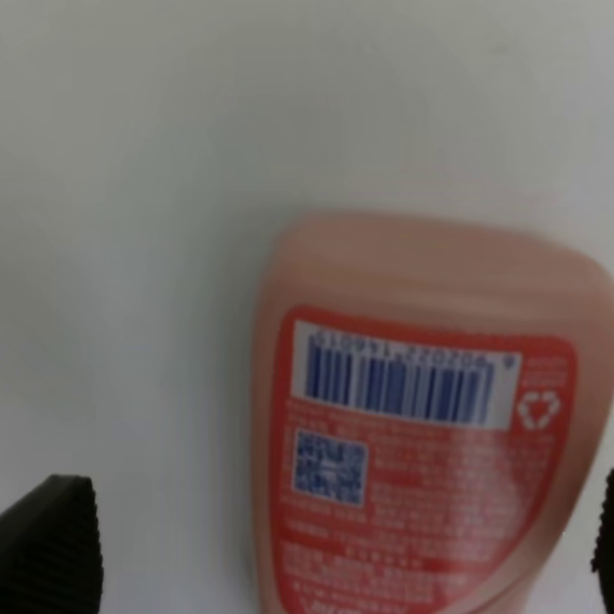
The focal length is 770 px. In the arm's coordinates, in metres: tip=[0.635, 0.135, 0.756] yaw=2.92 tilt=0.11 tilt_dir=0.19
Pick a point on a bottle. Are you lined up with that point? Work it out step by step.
Bottle: at (438, 358)
Where the gripper would land: (347, 481)
Offset right in the image ≈ 0.013 m
Offset up in the image ≈ 0.023 m
Image right, in the arm's axes = (cos(yaw), sin(yaw)) = (cos(2.92), sin(2.92)) = (-0.976, 0.220)
Image up, in the arm's axes = (-sin(yaw), cos(yaw)) = (-0.220, -0.976)
Move = offset right × image right + offset up × image up = 0.013 × (-0.976, 0.220) + 0.023 × (-0.220, -0.976) = (-0.018, -0.020) m
New position = tip + move = (0.635, 0.135) + (-0.018, -0.020) = (0.617, 0.115) m
Distance to move = √((-0.018)² + (-0.020)²) = 0.027 m
Lined up (within 0.02 m)? 0.027 ≥ 0.02, so no
